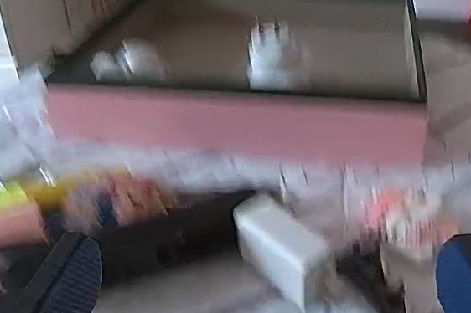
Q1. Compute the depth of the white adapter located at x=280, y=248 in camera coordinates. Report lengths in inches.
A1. Approximately 9.3 inches

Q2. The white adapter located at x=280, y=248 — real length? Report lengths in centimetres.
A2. Approximately 6.6 centimetres

